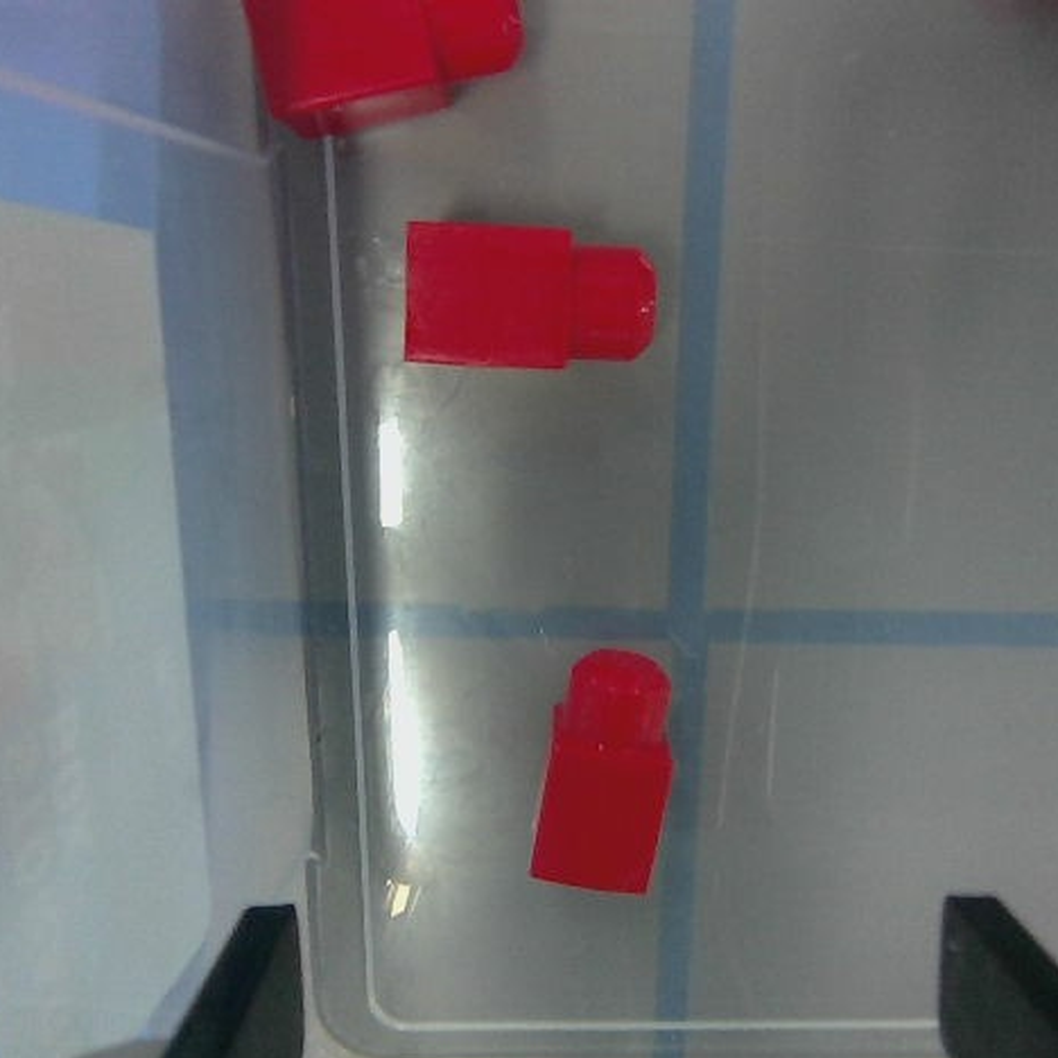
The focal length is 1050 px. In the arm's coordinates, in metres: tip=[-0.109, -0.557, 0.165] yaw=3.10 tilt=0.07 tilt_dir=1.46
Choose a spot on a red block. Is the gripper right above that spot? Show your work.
Red block: at (609, 769)
Where the gripper would land: (587, 703)
Error right in the picture ≈ 0.005 m
Error up in the picture ≈ -0.015 m
Picture right, in the arm's axes = (cos(yaw), sin(yaw)) = (cos(3.10), sin(3.10)) = (-0.999, 0.042)
Picture up, in the arm's axes = (-sin(yaw), cos(yaw)) = (-0.042, -0.999)
Move = error right · picture right + error up · picture up = 0.005 · (-0.999, 0.042) + (-0.015) · (-0.042, -0.999) = (-0.004, 0.015) m
New position = tip + move = (-0.109, -0.557) + (-0.004, 0.015) = (-0.113, -0.542) m
Length of the move = √((-0.004)² + 0.015²) = 0.016 m
Lined up (within 0.02 m)? 0.016 < 0.02, so yes
